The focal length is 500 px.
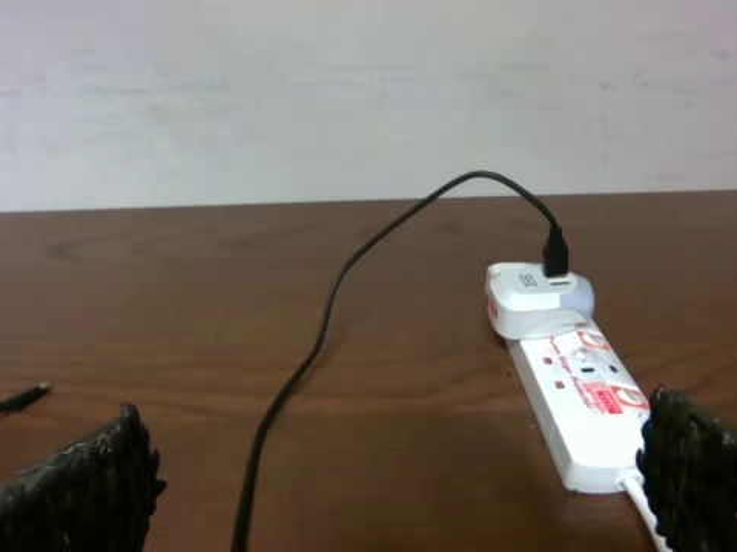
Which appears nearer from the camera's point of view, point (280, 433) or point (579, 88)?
point (280, 433)

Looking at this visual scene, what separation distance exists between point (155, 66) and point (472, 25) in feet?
1.123

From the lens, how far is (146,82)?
0.549m

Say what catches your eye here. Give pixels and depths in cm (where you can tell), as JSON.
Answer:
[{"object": "socket", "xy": [584, 407], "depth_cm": 28.6}, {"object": "cable", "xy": [326, 324]}]

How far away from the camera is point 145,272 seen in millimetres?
490

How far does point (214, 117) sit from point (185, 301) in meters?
0.238

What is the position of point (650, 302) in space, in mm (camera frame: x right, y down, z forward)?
(241, 23, 415)

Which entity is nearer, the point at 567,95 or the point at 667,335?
the point at 667,335

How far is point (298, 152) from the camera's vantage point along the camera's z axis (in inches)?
23.21

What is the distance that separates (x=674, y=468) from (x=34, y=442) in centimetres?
35.5

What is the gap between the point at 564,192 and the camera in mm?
617

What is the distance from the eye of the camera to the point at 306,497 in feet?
0.893

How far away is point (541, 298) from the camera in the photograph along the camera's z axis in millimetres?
330

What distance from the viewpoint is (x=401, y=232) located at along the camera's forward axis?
54.4cm

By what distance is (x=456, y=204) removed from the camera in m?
0.598

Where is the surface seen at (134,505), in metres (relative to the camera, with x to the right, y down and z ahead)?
(-0.041, 0.041, 0.089)

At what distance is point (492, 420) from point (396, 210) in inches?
12.99

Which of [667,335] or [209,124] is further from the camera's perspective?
[209,124]
